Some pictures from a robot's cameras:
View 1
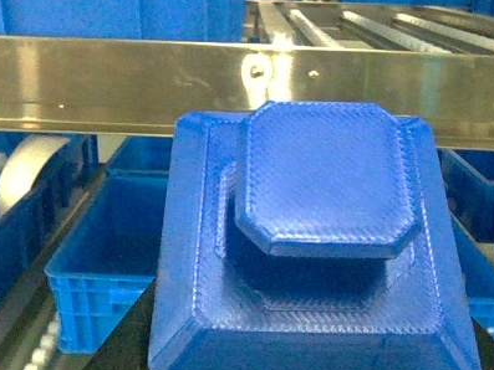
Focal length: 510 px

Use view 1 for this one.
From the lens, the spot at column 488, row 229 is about one thousand two hundred seventeen millimetres away.
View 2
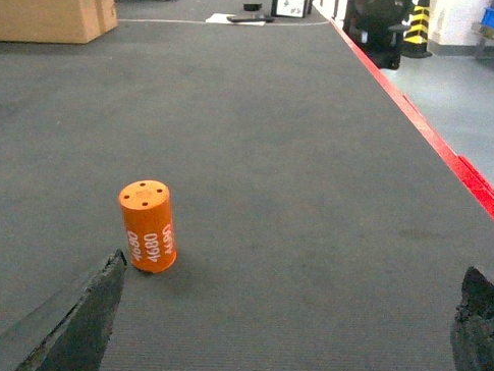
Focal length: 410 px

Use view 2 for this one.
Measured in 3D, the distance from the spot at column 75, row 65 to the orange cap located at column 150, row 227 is seven hundred sixty-four millimetres.
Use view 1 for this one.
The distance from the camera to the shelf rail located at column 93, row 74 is four hundred ninety-five millimetres.
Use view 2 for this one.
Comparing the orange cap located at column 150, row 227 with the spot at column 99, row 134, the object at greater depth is the spot at column 99, row 134.
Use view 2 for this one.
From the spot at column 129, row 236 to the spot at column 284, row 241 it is one hundred sixty-two millimetres.
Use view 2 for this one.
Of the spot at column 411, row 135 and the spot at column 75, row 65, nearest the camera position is the spot at column 411, row 135.
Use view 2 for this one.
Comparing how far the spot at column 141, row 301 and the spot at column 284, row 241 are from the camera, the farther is the spot at column 284, row 241.
